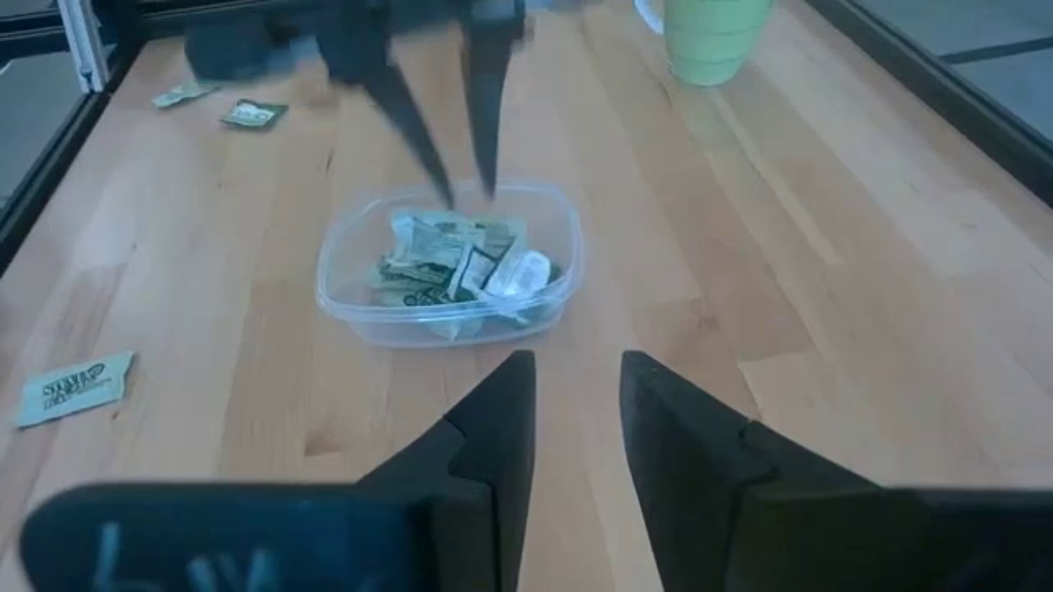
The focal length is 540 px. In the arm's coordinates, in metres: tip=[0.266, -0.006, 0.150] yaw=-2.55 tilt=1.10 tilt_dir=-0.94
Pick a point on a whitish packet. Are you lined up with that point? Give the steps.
Whitish packet: pixel (78, 387)
Where the gripper would land if it went straight down: (581, 586)
Error right in the picture ≈ -0.284 m
Error up in the picture ≈ 0.106 m
Picture right, in the arm's axes = (cos(yaw), sin(yaw)) = (cos(-2.55), sin(-2.55)) = (-0.830, -0.558)
Picture up, in the arm's axes = (-sin(yaw), cos(yaw)) = (0.558, -0.830)
Move = error right × picture right + error up × picture up = -0.284 × (-0.830, -0.558) + 0.106 × (0.558, -0.830) = (0.295, 0.070) m
Goal = tip + move = (0.266, -0.006) + (0.295, 0.070) = (0.561, 0.064) m
Length of the move = √(0.295² + 0.070²) = 0.303 m
Lined up (within 0.02 m)? 0.303 ≥ 0.02, so no
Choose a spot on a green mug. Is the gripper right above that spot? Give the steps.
Green mug: pixel (711, 27)
Where the gripper would land if it went straight down: (581, 586)
Error right in the picture ≈ 0.128 m
Error up in the picture ≈ 0.372 m
Picture right, in the arm's axes = (cos(yaw), sin(yaw)) = (cos(-2.55), sin(-2.55)) = (-0.830, -0.558)
Picture up, in the arm's axes = (-sin(yaw), cos(yaw)) = (0.558, -0.830)
Move = error right × picture right + error up × picture up = 0.128 × (-0.830, -0.558) + 0.372 × (0.558, -0.830) = (0.101, -0.380) m
Goal = tip + move = (0.266, -0.006) + (0.101, -0.380) = (0.367, -0.386) m
Length of the move = √(0.101² + (-0.380)²) = 0.393 m
Lined up (within 0.02 m)? 0.393 ≥ 0.02, so no
